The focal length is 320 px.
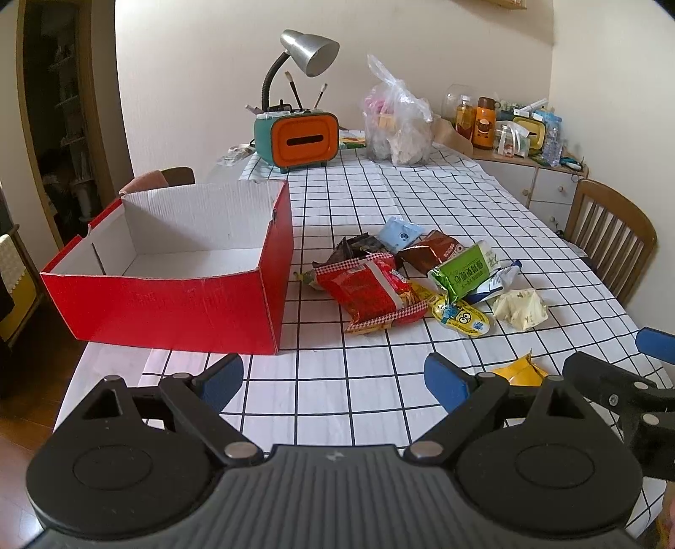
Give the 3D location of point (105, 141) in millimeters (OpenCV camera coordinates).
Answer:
(-1933, -1177, 1951)

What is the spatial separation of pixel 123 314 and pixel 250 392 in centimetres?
15.2

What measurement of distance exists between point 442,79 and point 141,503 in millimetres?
1339

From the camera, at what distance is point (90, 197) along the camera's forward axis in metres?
2.282

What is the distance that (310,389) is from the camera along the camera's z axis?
0.277 metres

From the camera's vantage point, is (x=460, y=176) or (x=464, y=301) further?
(x=460, y=176)

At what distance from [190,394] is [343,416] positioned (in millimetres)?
195

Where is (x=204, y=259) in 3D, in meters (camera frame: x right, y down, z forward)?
(-0.193, -0.032, 0.441)

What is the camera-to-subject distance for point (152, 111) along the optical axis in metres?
0.960

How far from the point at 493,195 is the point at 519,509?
29.76 inches

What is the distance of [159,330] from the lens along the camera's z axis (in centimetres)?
28.3

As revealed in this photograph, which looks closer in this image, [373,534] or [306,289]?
[373,534]

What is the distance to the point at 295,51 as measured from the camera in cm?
72.2

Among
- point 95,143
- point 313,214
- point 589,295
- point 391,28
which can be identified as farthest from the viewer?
point 95,143

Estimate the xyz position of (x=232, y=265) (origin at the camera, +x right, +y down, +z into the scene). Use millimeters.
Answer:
(-144, -22, 431)

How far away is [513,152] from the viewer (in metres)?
0.908

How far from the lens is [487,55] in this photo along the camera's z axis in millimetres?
923

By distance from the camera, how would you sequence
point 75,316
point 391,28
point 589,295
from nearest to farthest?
1. point 75,316
2. point 589,295
3. point 391,28

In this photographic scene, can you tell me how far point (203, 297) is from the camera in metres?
0.250

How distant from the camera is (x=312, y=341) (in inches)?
12.76

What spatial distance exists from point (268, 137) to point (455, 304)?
0.584 m

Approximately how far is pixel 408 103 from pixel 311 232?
42.9cm

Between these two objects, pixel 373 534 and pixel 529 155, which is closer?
pixel 373 534
